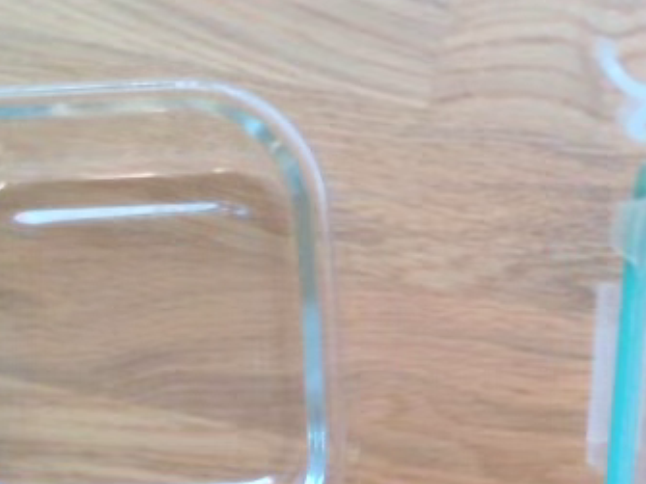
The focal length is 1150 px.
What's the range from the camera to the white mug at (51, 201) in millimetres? This photo doesn't show any white mug.
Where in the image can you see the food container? (64, 344)
